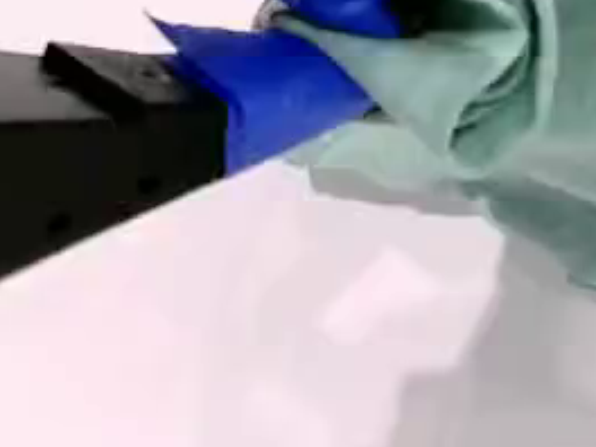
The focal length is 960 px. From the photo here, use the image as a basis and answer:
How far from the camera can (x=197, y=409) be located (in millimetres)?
251

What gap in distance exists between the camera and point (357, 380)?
0.212m

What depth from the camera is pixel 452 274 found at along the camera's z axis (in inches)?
7.47

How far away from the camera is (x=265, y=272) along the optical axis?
0.229m

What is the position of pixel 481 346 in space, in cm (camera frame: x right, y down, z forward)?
(3.5, 2.6, 18.7)

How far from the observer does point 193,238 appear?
24.6 cm

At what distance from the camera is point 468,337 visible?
18.9 centimetres

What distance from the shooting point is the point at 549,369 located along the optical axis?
176mm

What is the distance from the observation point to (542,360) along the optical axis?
0.177m

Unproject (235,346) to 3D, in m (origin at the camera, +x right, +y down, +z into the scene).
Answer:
(-0.013, 0.031, 0.239)

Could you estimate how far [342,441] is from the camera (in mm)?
218
